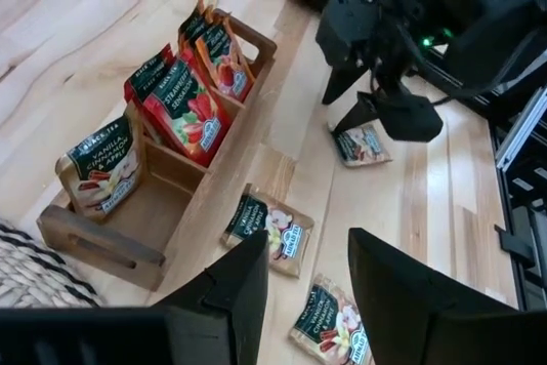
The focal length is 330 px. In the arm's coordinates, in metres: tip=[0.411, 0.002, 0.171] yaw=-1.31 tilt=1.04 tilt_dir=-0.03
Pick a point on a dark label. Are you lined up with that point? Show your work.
Dark label: pixel (97, 154)
Going straight down, the gripper lands at: (192, 341)
Offset right in the image ≈ -0.085 m
Offset up in the image ≈ 0.078 m
Image right, in the arm's axes = (cos(yaw), sin(yaw)) = (cos(-1.31), sin(-1.31)) = (0.258, -0.966)
Image up, in the arm's axes = (-sin(yaw), cos(yaw)) = (0.966, 0.258)
Move = offset right · image right + offset up · image up = -0.085 · (0.258, -0.966) + 0.078 · (0.966, 0.258) = (0.053, 0.102) m
Target = tip + move = (0.411, 0.002) + (0.053, 0.102) = (0.464, 0.104) m
Distance to move = √(0.053² + 0.102²) = 0.115 m
Lined up (within 0.02 m)? 0.115 ≥ 0.02, so no
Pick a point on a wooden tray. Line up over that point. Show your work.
Wooden tray: pixel (129, 246)
Going straight down, the gripper lands at: (192, 341)
Offset right in the image ≈ -0.055 m
Offset up in the image ≈ 0.033 m
Image right, in the arm's axes = (cos(yaw), sin(yaw)) = (cos(-1.31), sin(-1.31)) = (0.258, -0.966)
Image up, in the arm's axes = (-sin(yaw), cos(yaw)) = (0.966, 0.258)
Move = offset right · image right + offset up · image up = -0.055 · (0.258, -0.966) + 0.033 · (0.966, 0.258) = (0.018, 0.062) m
Target = tip + move = (0.411, 0.002) + (0.018, 0.062) = (0.429, 0.064) m
Distance to move = √(0.018² + 0.062²) = 0.065 m
Lined up already (within 0.02 m)? 0.065 ≥ 0.02, so no
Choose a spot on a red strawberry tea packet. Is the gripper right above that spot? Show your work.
Red strawberry tea packet: pixel (191, 121)
Going straight down, the gripper lands at: (192, 341)
Offset right in the image ≈ -0.037 m
Offset up in the image ≈ 0.141 m
Image right, in the arm's axes = (cos(yaw), sin(yaw)) = (cos(-1.31), sin(-1.31)) = (0.258, -0.966)
Image up, in the arm's axes = (-sin(yaw), cos(yaw)) = (0.966, 0.258)
Move = offset right · image right + offset up · image up = -0.037 · (0.258, -0.966) + 0.141 · (0.966, 0.258) = (0.127, 0.072) m
Target = tip + move = (0.411, 0.002) + (0.127, 0.072) = (0.538, 0.074) m
Distance to move = √(0.127² + 0.072²) = 0.146 m
Lined up (within 0.02 m)? 0.146 ≥ 0.02, so no
